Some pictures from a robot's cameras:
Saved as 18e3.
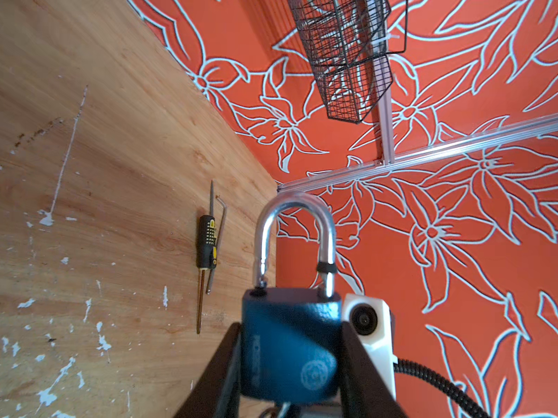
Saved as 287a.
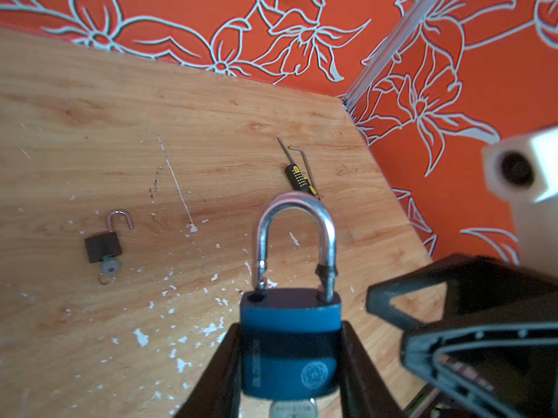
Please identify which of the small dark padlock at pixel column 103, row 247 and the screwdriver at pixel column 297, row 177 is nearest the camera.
The small dark padlock.

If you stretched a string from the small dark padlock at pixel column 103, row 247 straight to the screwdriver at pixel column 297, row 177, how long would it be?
32.8 centimetres.

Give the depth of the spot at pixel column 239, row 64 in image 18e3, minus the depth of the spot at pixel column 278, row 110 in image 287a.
-8.1 centimetres.

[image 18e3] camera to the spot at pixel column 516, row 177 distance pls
59.9 centimetres.

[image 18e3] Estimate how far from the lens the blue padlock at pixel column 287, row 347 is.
8.4 centimetres.

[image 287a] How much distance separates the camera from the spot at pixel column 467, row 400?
10.1 centimetres.

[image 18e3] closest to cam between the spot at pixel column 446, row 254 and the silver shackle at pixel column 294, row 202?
The silver shackle at pixel column 294, row 202.

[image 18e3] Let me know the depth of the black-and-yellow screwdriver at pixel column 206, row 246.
44.0 centimetres.

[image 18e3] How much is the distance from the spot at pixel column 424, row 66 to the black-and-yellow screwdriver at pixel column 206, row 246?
58.1 centimetres.

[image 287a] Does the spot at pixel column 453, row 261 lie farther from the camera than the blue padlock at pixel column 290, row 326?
Yes.

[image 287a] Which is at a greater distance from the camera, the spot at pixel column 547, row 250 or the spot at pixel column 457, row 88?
The spot at pixel column 457, row 88.

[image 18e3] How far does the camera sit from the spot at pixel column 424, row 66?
49.6 centimetres.

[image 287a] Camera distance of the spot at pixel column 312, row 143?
59.4 centimetres.

